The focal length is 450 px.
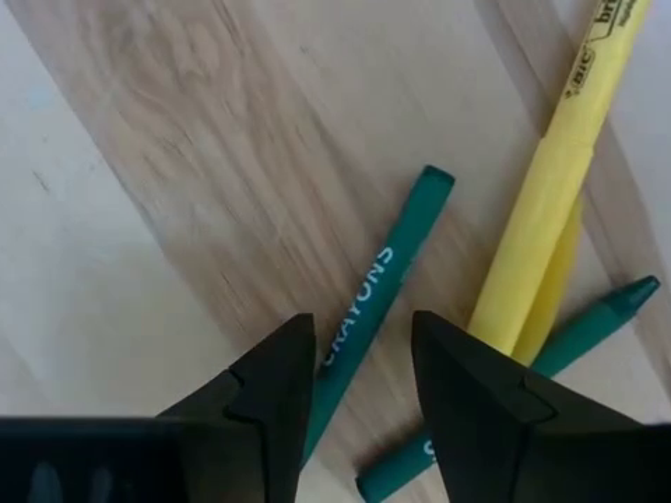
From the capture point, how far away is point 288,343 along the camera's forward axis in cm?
8.6

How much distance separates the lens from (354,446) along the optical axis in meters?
0.112

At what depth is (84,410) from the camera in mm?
107

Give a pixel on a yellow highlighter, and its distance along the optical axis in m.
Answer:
[558, 183], 0.099 m

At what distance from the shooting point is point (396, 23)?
3.94 inches

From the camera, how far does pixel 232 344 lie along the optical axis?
107mm

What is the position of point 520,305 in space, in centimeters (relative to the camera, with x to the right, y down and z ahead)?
(4.1, 1.2, 10.1)

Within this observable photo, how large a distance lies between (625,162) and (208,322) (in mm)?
105

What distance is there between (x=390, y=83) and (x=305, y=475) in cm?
9.7

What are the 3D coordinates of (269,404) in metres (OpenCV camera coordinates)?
(-0.009, 0.021, 0.063)

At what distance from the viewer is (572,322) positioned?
109 millimetres

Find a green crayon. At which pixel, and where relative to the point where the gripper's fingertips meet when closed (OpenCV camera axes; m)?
(379, 299), offset (0.003, -0.009, -0.007)

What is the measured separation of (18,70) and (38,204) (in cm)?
2.9

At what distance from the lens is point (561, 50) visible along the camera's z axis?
10.3 centimetres

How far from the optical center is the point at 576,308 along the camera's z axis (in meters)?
0.110

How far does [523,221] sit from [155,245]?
8.3 centimetres
